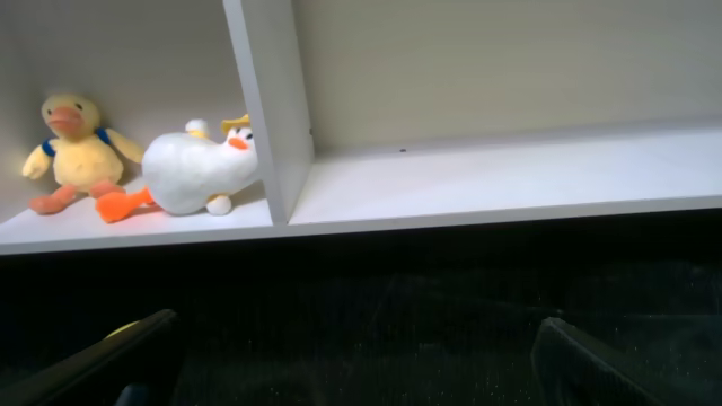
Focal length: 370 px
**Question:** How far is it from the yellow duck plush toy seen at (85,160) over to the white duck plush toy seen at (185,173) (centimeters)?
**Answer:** Straight line: 16.2 centimeters.

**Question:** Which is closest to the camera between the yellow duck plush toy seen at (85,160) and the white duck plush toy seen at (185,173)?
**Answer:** The white duck plush toy sits closer.

